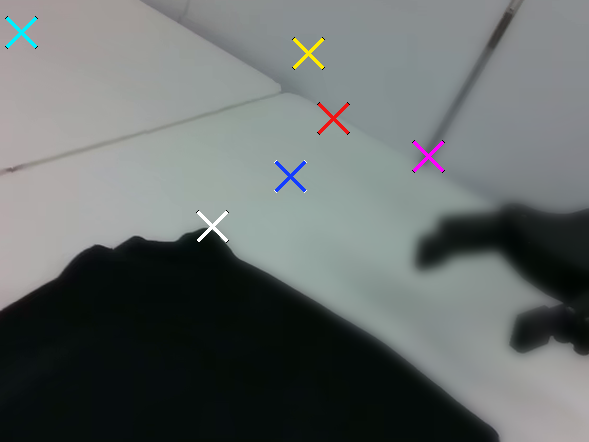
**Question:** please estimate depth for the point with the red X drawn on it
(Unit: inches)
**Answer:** 32.6 inches.

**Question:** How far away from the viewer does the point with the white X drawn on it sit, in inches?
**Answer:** 19.1 inches.

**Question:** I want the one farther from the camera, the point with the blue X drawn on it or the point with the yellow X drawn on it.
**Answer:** The point with the yellow X drawn on it.

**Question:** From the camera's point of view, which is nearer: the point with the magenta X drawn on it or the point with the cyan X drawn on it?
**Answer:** The point with the cyan X drawn on it.

